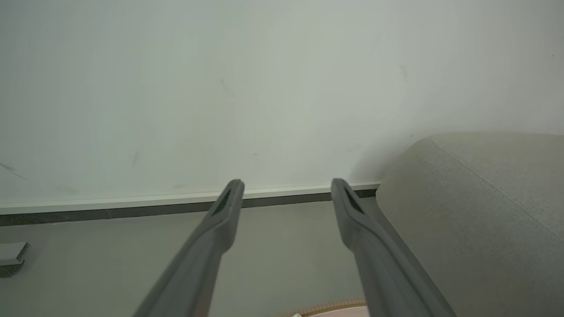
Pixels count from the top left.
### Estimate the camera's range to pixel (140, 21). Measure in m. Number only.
0.349

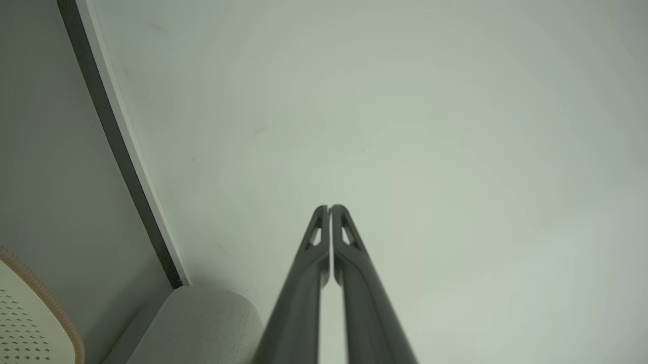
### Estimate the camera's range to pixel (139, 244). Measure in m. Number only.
0.668

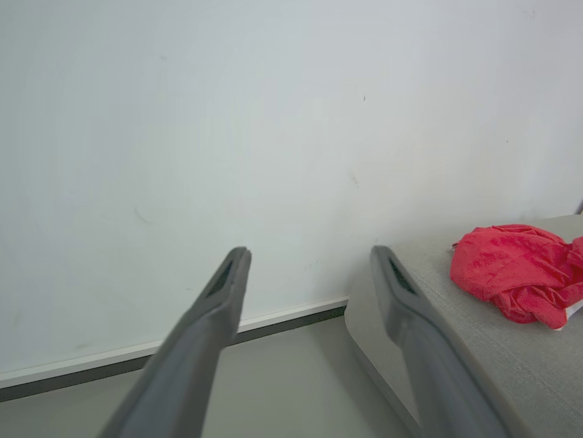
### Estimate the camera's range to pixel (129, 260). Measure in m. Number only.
0.528

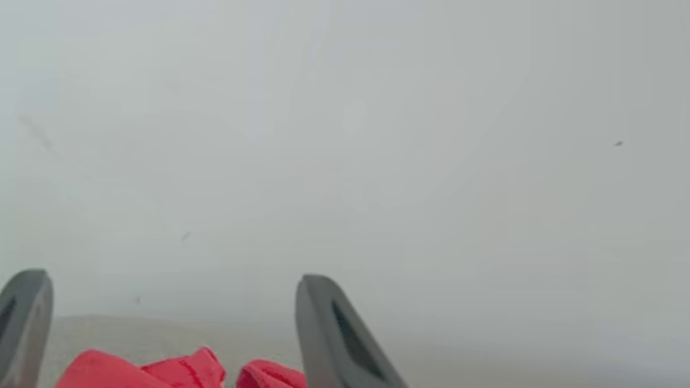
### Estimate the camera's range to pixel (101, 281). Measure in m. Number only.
0.451

